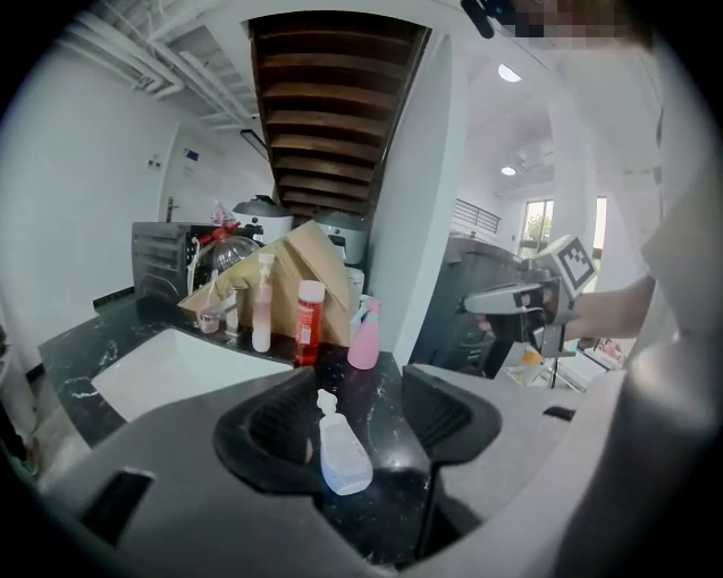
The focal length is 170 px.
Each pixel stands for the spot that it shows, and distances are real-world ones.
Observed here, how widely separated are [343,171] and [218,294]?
1.953 m

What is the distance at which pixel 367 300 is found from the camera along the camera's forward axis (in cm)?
41.3

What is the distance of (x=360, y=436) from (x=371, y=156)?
2141 mm

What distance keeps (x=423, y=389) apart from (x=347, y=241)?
143.5 centimetres

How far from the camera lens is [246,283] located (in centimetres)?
43.8

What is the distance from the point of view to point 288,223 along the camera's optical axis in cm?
146.7

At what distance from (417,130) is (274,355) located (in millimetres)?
1591

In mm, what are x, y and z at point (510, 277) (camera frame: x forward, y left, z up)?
(818, -870, 66)

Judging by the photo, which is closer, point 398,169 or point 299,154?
point 398,169

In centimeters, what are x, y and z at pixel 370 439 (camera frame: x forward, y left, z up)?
(25.6, -1.8, -27.7)

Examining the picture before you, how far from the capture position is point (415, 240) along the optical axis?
2.611 ft

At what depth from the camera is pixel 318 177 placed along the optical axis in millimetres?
1979

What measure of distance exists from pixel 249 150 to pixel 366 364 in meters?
4.300

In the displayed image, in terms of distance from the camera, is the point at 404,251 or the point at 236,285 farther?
the point at 404,251

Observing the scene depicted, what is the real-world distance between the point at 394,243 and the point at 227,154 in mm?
3418

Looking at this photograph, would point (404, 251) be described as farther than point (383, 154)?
No

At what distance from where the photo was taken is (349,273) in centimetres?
112.3

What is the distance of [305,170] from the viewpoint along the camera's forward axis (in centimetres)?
176.7

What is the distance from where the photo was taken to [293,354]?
441mm

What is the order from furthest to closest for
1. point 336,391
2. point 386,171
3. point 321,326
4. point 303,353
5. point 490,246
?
1. point 386,171
2. point 490,246
3. point 321,326
4. point 303,353
5. point 336,391

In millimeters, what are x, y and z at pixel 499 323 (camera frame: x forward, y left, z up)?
(212, -205, -52)

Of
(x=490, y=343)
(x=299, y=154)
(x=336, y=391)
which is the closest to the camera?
(x=336, y=391)

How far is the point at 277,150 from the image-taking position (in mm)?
1517
